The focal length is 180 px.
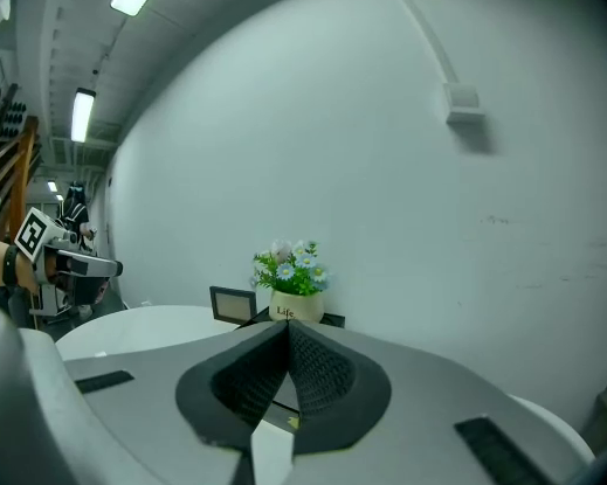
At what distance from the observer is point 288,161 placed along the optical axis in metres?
0.48

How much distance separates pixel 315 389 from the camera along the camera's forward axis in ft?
0.26

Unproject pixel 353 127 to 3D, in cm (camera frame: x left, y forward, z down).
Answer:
(-13.1, 39.4, -28.9)

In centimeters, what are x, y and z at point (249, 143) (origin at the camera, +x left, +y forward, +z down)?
(17.9, 53.0, -33.7)

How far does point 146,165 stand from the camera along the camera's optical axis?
0.95m

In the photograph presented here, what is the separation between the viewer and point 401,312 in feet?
1.27

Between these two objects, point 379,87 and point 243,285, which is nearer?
point 379,87

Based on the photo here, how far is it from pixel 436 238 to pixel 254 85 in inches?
29.80

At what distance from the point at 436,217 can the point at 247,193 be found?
0.54 metres

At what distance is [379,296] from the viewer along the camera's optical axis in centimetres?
40.8

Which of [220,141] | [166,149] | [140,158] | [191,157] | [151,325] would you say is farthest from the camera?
[140,158]

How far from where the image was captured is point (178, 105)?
737mm

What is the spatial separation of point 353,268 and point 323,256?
3.28 inches

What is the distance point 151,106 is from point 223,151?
4.282ft

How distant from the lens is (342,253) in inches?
17.29

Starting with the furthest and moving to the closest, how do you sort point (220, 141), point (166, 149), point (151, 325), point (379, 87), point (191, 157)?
point (166, 149), point (191, 157), point (220, 141), point (151, 325), point (379, 87)

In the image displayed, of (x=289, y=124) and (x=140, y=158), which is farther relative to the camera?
(x=140, y=158)

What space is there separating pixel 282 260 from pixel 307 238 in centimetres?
13.5

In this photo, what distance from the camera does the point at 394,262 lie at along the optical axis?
0.39 m

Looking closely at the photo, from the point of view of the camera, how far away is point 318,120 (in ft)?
1.40

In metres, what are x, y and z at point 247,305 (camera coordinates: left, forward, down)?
(0.159, 0.476, 0.182)

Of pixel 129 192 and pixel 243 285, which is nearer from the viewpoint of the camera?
pixel 243 285

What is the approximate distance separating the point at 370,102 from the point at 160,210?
3.741ft
